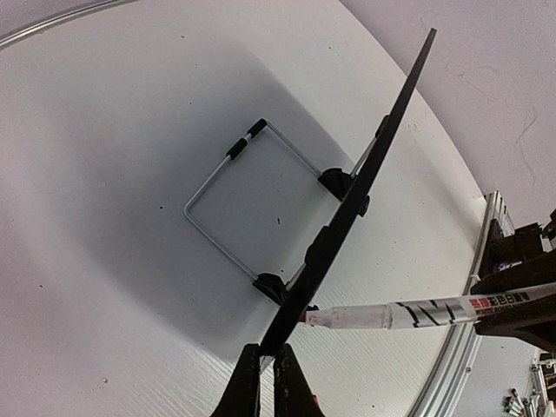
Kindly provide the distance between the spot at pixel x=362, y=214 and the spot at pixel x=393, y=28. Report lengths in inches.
I'd say 19.8 inches.
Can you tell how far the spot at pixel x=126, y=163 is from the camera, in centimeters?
Approximately 26.2 centimeters.
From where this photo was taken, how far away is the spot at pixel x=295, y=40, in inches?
17.7 inches, roughly.
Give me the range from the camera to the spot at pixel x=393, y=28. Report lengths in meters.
0.578 meters from the camera.
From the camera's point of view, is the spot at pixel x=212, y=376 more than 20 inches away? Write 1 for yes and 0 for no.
0
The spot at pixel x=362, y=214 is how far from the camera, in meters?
It's about 0.383 meters away.
